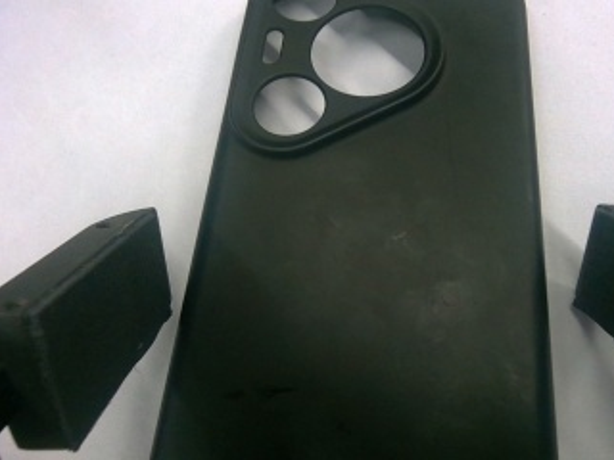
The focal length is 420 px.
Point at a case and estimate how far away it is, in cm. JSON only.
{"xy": [369, 269], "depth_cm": 8.8}
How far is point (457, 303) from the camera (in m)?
0.085
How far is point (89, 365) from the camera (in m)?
0.062
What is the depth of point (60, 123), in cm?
11.8
